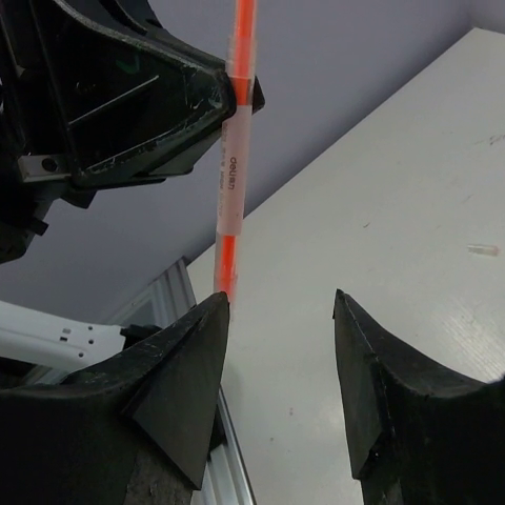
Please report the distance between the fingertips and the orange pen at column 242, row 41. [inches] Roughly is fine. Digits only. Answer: 4
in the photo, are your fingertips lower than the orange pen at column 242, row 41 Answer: yes
